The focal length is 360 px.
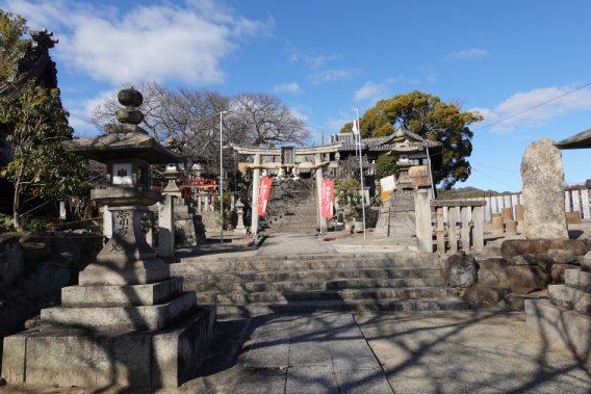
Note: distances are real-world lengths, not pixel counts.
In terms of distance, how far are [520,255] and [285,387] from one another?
6337 millimetres

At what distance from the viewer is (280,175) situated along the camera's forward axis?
3211cm

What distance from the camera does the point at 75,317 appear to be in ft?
12.5

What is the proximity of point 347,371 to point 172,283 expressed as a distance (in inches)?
93.2

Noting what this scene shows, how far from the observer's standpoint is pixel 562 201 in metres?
8.94

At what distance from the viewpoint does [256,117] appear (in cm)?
3664

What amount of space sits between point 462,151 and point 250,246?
83.4 feet

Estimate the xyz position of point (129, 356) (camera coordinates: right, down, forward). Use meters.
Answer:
(-1.63, 1.57, 3.48)

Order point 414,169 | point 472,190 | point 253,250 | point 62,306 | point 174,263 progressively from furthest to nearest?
point 472,190, point 414,169, point 253,250, point 174,263, point 62,306

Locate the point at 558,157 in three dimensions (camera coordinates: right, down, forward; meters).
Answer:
(6.65, -1.00, 9.12)

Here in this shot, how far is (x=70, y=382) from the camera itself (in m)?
3.52

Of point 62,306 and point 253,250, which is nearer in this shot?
point 62,306

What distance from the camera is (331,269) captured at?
8097 mm

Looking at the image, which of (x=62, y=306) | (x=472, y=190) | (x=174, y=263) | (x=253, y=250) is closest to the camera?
(x=62, y=306)

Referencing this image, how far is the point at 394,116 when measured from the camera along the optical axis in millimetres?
33528

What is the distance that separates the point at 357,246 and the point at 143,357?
7919mm

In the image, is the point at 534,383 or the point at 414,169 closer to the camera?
the point at 534,383

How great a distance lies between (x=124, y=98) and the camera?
455 cm

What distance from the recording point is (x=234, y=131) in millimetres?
34268

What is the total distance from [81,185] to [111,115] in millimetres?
24011

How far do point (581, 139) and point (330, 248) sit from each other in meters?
7.28

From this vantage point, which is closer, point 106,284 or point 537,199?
point 106,284

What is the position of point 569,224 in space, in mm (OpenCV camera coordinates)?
(10054, 991, 13221)
